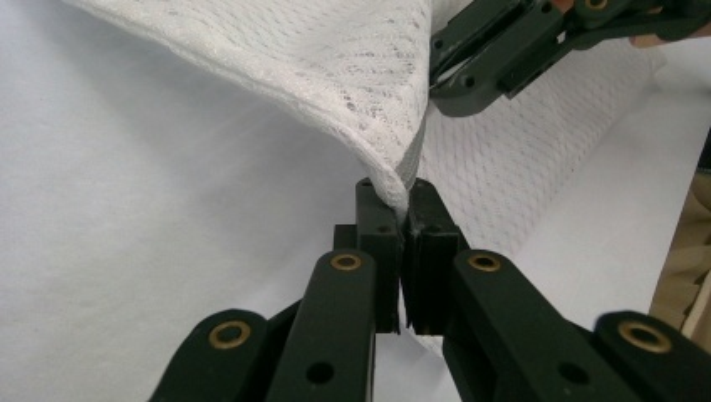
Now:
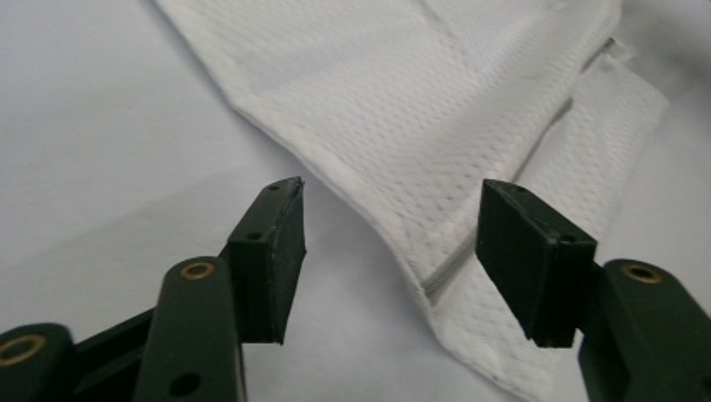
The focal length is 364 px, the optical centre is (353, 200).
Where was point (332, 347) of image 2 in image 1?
hidden
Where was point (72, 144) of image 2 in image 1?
out of view
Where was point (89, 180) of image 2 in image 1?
out of view
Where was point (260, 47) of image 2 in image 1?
out of view
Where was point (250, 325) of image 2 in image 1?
on the gripper
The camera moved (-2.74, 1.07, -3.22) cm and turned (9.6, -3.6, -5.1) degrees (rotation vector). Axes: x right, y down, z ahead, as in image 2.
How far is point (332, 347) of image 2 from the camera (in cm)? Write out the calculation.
In image 1: hidden, so can't triangulate
Depth ≈ 12.7 cm
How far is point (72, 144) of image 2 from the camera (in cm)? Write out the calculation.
In image 1: out of view, so can't triangulate
Depth ≈ 12.4 cm
